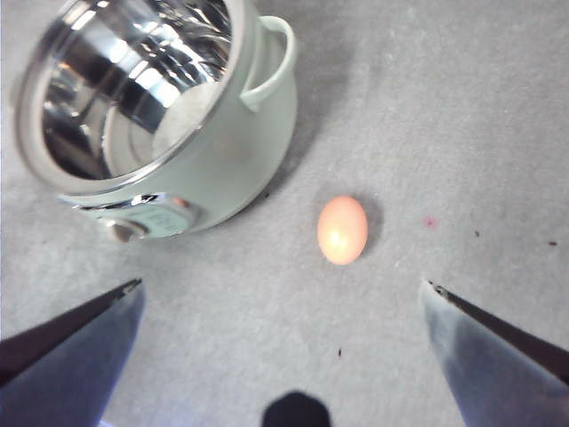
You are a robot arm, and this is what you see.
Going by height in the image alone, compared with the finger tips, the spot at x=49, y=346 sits lower.
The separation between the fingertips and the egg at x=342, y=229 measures 7.9 inches.
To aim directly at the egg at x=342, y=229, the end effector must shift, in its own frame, down.
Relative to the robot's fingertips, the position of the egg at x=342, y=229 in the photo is higher.
